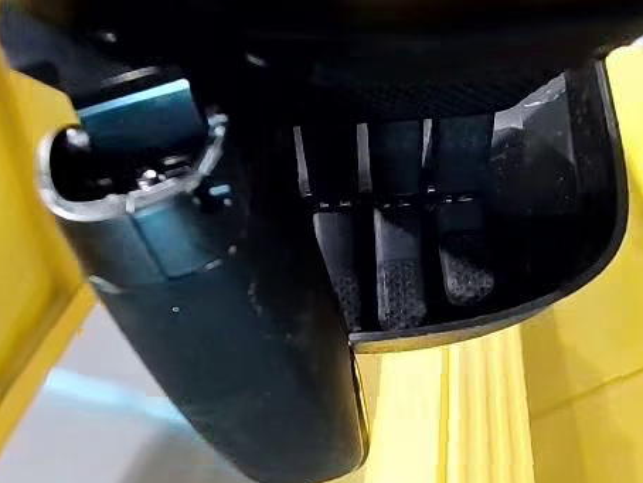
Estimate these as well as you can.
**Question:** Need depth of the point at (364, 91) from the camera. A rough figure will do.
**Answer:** 7 centimeters

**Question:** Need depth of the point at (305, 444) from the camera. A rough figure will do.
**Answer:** 8 centimeters

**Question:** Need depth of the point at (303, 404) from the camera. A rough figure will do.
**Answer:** 7 centimeters

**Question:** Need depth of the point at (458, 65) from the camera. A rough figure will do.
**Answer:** 6 centimeters

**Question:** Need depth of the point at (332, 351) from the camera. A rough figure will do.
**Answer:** 8 centimeters

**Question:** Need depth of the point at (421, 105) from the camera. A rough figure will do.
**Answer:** 8 centimeters

